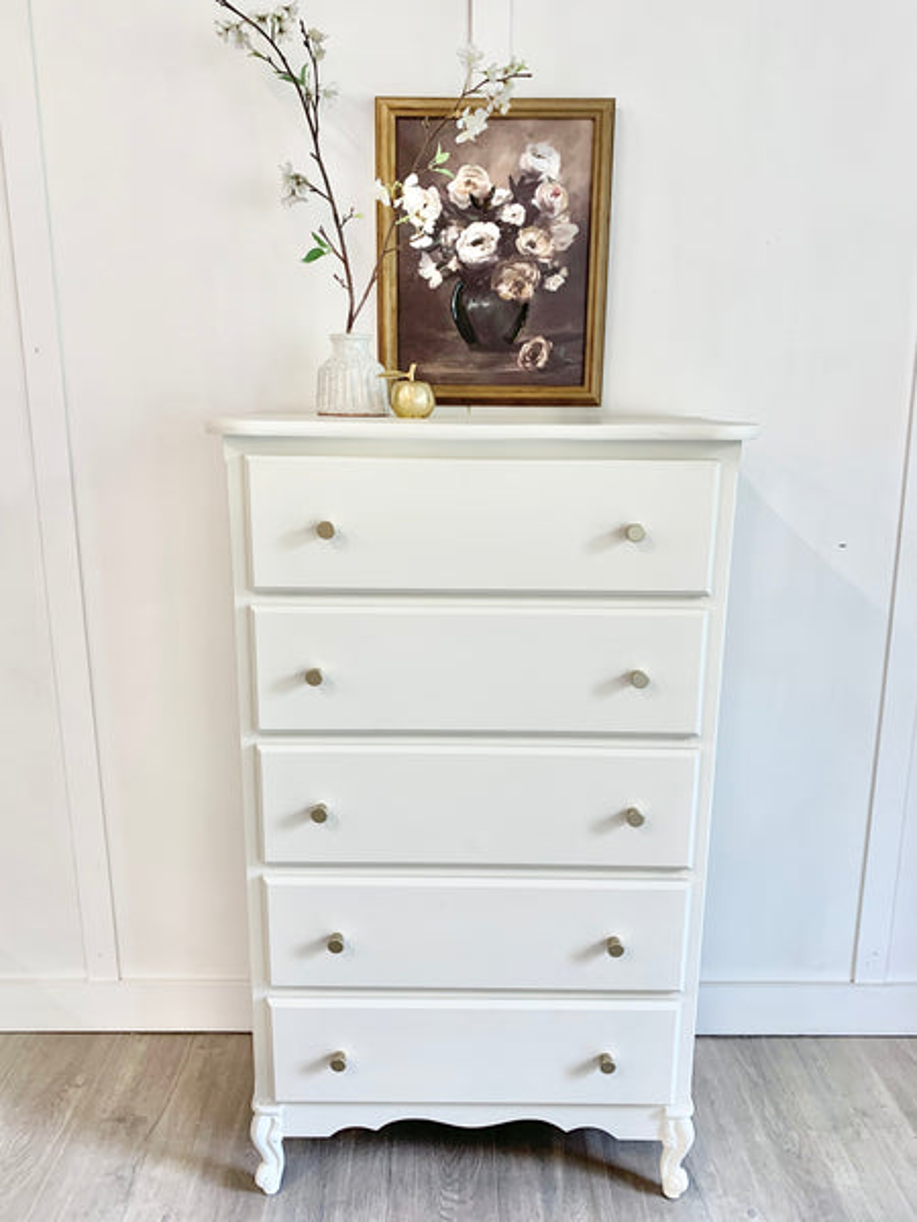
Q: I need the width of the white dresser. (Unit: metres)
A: 0.74
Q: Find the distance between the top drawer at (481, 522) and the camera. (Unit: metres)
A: 1.77
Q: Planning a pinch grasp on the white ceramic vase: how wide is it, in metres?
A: 0.11
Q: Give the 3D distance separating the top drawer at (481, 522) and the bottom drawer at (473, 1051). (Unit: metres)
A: 0.90
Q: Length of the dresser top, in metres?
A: 0.81
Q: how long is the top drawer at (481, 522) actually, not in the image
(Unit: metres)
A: 0.70
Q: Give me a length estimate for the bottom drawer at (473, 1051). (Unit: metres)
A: 0.67
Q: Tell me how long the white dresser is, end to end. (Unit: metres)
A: 1.13
